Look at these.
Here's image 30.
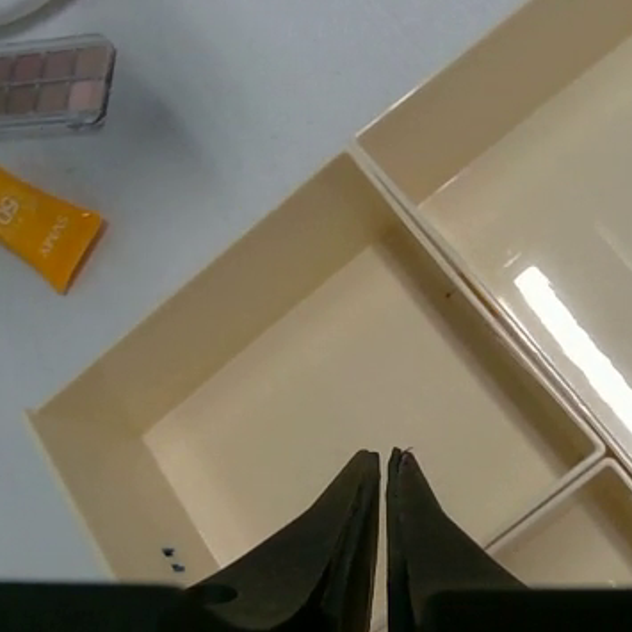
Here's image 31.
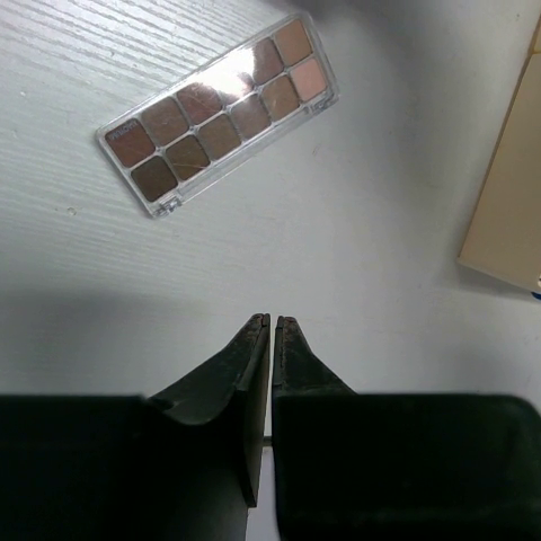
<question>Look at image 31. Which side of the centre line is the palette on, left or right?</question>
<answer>Left.</answer>
